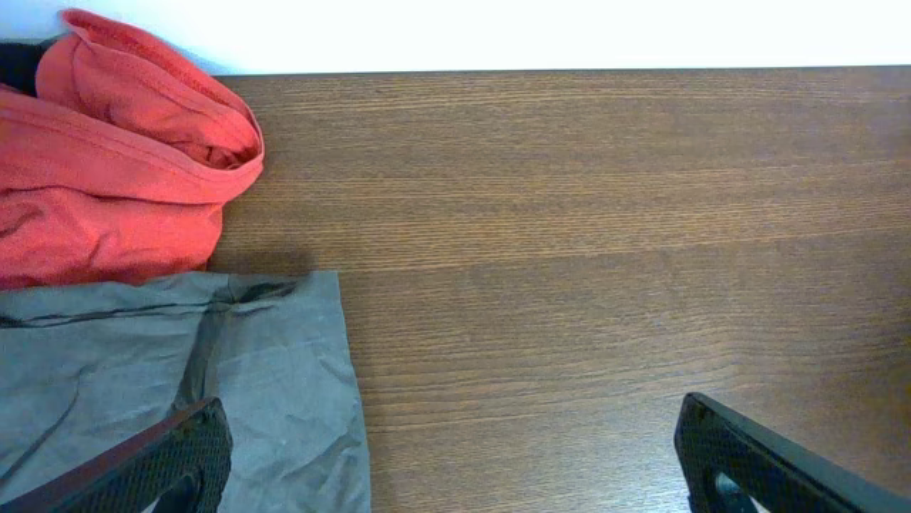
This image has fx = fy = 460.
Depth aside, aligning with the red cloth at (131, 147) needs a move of 196 mm to the left and 10 mm up.
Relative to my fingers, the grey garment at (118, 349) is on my left.
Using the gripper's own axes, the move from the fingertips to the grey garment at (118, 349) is 185 mm to the left, 84 mm down and 132 mm forward.
